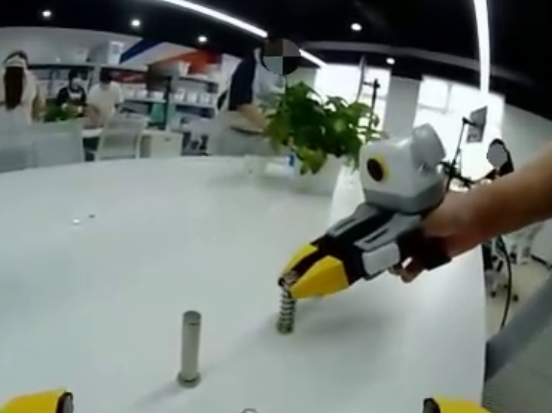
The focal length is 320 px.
### From this vantage point, how far off is pixel (x=210, y=384)? Tell me briefly.
Estimated at 19 centimetres.

### Which is the more faraway one, pixel (x=332, y=391) or pixel (x=142, y=251)? Answer in a sentence.
I think pixel (x=142, y=251).

### How far is pixel (x=137, y=66) from where the picture was taken? Tell me briefly.
469 centimetres from the camera.

### Find the distance between pixel (x=332, y=0) and the camera. Answer in a sentence.
The depth is 374 centimetres.

### Say the depth of pixel (x=274, y=21). Answer in a sentence.
It's 469 centimetres away.

